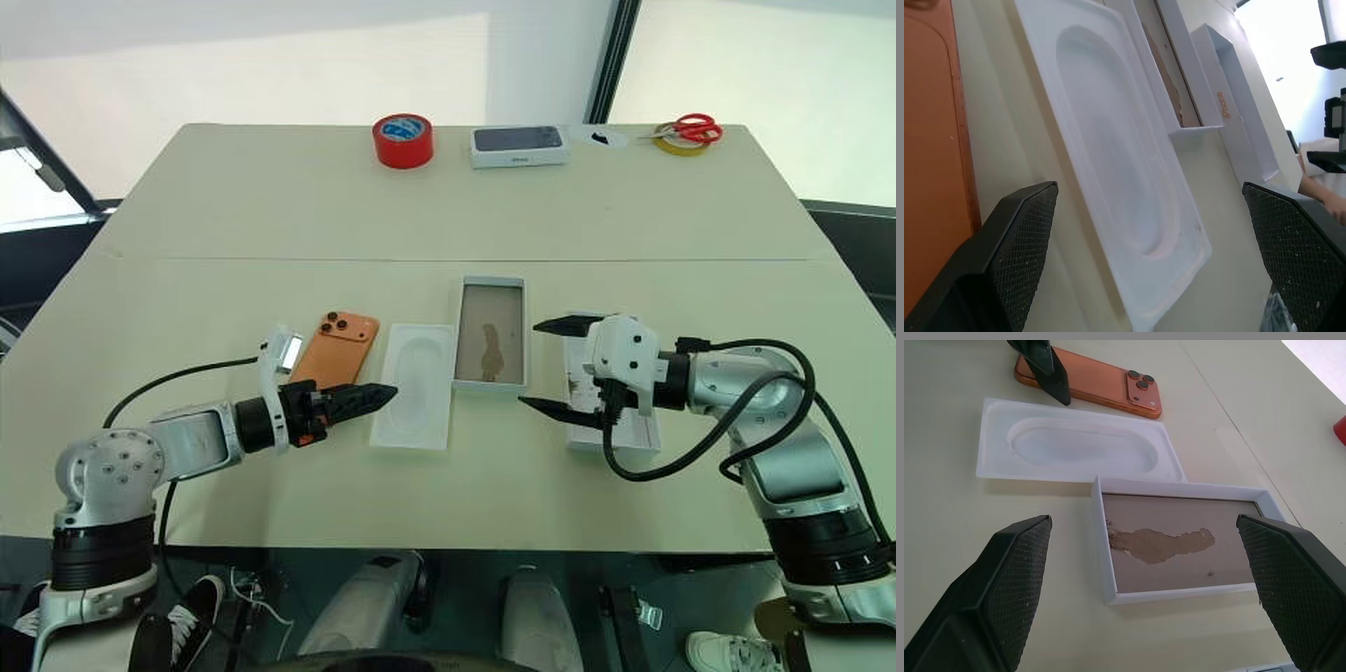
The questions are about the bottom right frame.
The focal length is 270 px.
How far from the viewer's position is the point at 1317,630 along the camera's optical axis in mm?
62

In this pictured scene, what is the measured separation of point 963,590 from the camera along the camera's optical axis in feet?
0.187

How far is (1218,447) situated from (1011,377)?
24.8 cm

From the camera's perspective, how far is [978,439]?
0.224 m

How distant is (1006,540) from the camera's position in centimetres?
7.0

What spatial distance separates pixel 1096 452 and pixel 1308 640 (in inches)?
8.85

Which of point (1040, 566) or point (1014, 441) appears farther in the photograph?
point (1014, 441)

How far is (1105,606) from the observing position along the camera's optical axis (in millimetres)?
183

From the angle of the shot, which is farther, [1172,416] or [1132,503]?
[1172,416]

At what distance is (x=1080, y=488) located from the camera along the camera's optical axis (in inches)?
9.23

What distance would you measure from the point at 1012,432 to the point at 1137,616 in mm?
180

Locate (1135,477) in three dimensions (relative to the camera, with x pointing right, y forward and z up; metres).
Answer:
(0.013, 0.254, 0.026)

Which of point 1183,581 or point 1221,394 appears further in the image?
point 1221,394

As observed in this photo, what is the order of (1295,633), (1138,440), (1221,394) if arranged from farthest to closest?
(1221,394)
(1138,440)
(1295,633)

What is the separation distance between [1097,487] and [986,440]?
0.097 meters

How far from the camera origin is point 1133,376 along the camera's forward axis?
32.6cm

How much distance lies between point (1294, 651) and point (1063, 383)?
24.0cm

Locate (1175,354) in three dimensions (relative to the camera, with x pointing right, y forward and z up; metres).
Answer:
(0.088, 0.441, 0.247)

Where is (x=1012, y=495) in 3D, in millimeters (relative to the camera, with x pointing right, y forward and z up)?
(-84, 209, 8)

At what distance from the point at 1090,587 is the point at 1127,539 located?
0.156ft

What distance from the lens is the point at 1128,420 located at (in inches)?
11.48

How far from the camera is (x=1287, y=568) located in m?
0.072

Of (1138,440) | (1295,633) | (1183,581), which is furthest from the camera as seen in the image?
(1138,440)
